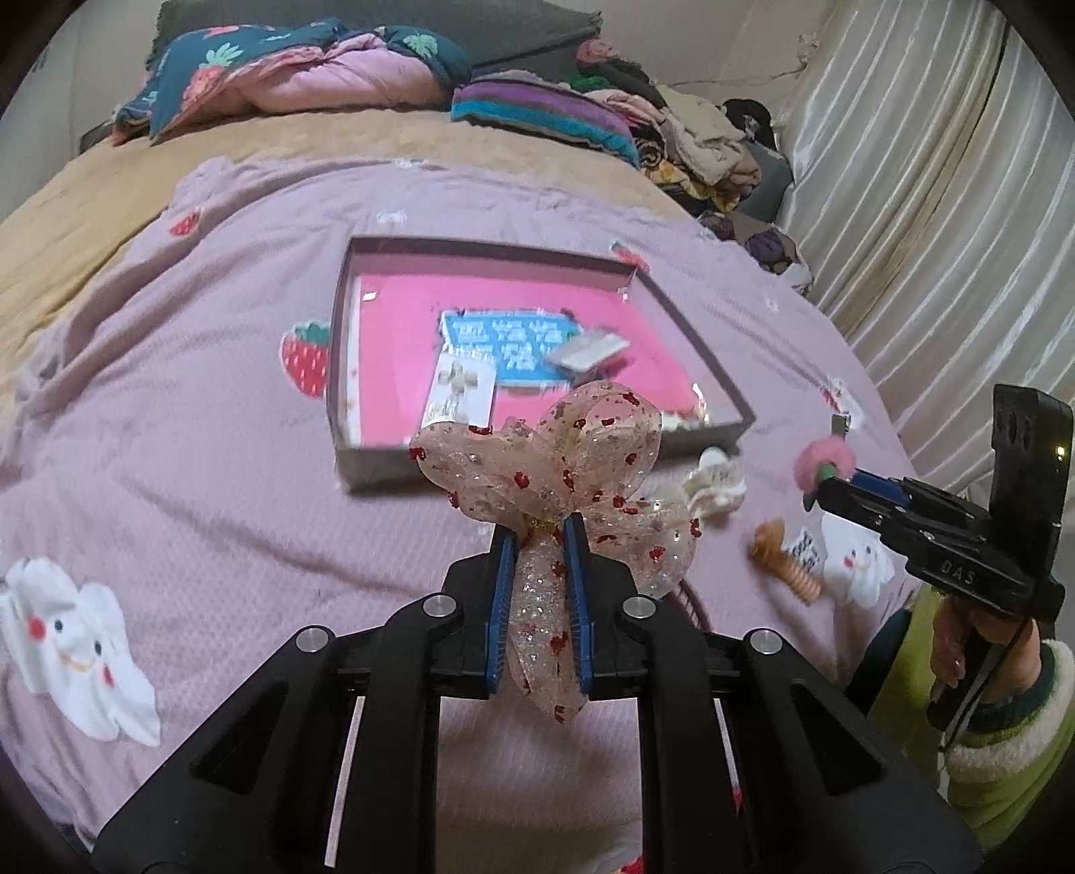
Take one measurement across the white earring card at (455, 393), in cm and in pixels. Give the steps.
Physical span: about 4.1 cm
Edge pixels: (430, 388), (493, 401)
Apparent span = sqrt((493 - 430)^2 + (401 - 388)^2) = 64 px
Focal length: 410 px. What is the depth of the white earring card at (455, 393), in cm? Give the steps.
Distance from the camera = focal length * physical span / apparent span = 410 * 4.1 / 64 = 26.3 cm
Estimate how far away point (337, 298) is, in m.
0.25
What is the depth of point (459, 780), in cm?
12.8
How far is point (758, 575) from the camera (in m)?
0.25
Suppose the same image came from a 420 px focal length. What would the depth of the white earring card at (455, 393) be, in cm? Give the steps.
Distance from the camera = focal length * physical span / apparent span = 420 * 4.1 / 64 = 26.9 cm
